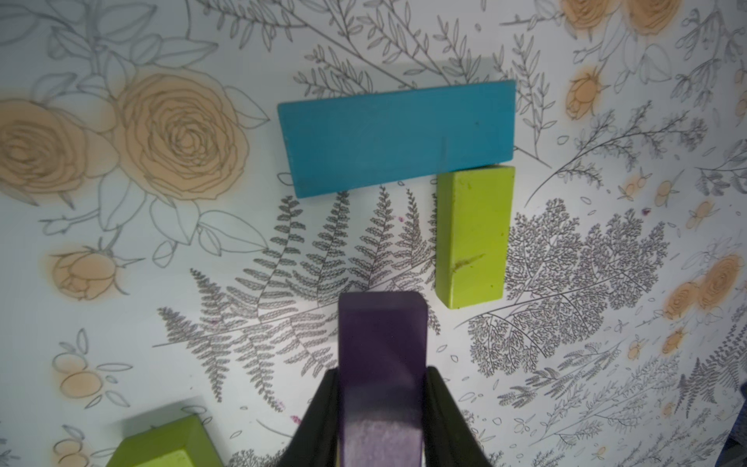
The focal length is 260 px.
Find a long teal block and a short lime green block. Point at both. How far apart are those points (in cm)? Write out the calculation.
Long teal block: pixel (364, 140), depth ~ 9.2 cm
Short lime green block: pixel (476, 193), depth ~ 10.9 cm
Gap across the image ~ 4.8 cm
Depth gap = 10.9 - 9.2 = 1.7 cm
Total distance = sqrt(gap across the image**2 + depth gap**2) = sqrt(4.8**2 + 1.7**2) = 5.1 cm
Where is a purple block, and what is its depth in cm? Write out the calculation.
Location: (382, 318)
Opposite edges: (340, 379), (423, 379)
Size in pixels = 423 - 340 = 83 px
Real size ~ 2.8 cm
Depth = focal length * real size / size in pixels = 260 * 2.8 / 83 = 8.8 cm
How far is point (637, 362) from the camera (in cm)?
20.7
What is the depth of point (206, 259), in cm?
10.2
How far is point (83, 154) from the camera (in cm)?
8.3
